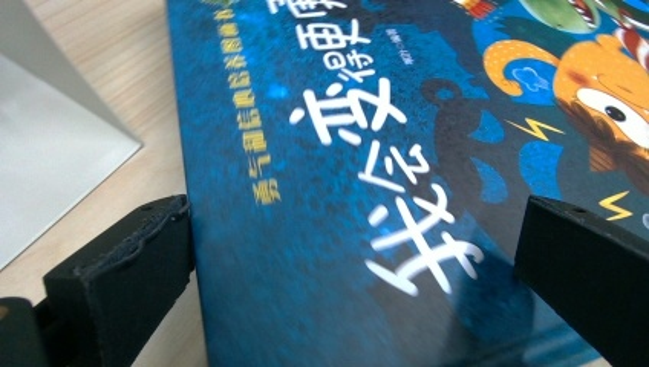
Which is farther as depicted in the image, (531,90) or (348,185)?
(531,90)

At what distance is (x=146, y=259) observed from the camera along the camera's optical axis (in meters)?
0.065

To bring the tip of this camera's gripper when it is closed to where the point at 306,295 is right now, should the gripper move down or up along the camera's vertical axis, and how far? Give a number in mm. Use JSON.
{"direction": "down", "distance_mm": 20}

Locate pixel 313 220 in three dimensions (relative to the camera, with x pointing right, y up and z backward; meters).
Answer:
(-0.003, -0.010, -0.092)

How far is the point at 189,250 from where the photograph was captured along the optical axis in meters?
0.084

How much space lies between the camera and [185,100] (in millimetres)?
110

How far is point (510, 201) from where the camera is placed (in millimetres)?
102

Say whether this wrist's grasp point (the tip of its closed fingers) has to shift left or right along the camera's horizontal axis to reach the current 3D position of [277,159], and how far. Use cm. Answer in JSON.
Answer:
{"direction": "left", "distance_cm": 2.4}

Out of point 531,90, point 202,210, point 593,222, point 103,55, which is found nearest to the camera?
point 593,222

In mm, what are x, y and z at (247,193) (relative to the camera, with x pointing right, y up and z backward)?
(-22, -3, -94)

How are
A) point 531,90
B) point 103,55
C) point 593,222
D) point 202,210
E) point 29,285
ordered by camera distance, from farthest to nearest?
1. point 103,55
2. point 531,90
3. point 29,285
4. point 202,210
5. point 593,222

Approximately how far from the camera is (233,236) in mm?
87

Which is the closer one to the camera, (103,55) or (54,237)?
(54,237)

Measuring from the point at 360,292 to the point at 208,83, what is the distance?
8.6 centimetres

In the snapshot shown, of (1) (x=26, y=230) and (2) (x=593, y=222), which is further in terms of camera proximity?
(1) (x=26, y=230)

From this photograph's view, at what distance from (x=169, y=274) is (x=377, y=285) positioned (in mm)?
50

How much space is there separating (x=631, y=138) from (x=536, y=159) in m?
0.051

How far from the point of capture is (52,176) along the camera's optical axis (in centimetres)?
13.3

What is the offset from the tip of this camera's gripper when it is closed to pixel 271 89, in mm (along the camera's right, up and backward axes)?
(-28, 41, -4)

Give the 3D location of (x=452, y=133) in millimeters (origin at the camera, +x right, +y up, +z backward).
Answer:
(45, 17, -116)

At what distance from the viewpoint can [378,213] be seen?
0.312 ft

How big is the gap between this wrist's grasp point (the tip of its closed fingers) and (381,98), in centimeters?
4.1

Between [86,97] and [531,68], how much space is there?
196 mm

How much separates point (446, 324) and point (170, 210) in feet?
0.238

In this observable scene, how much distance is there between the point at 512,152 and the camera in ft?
0.376

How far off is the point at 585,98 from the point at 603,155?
0.034 m

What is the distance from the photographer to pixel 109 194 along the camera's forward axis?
134 mm
